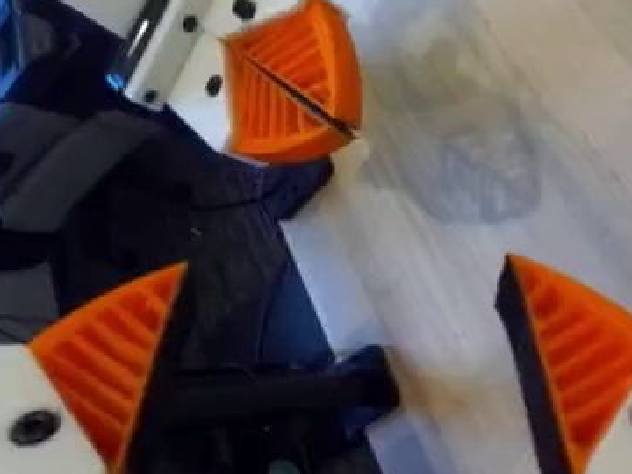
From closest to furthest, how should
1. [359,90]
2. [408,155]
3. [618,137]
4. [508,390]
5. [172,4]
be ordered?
[359,90], [172,4], [618,137], [508,390], [408,155]

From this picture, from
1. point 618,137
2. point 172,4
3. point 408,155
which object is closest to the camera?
point 172,4

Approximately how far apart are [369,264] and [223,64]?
8.08 inches

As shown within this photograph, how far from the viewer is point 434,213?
42.3 centimetres

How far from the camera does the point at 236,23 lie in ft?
0.952

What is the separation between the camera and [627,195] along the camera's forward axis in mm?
338

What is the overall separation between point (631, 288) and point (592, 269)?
2.3 cm

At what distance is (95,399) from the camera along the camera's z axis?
0.498 ft

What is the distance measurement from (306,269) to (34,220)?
25.0 centimetres

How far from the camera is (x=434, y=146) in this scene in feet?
1.404

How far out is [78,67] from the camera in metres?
0.400

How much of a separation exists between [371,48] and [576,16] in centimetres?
15.5

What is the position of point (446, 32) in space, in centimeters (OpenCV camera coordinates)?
(8.8, -13.7, 43.1)

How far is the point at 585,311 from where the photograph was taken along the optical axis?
0.407ft

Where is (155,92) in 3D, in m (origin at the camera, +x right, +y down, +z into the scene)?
(-0.077, -0.070, 0.315)

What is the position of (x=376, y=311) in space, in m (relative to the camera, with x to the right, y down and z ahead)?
(0.042, 0.052, 0.447)

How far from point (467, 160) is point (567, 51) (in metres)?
0.086

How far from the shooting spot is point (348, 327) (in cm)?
46.4

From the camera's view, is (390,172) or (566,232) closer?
(566,232)

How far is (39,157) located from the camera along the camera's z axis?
48.4 cm

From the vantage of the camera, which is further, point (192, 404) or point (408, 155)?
point (408, 155)

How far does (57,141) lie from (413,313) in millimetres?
282

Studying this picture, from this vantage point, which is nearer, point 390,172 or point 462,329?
point 462,329
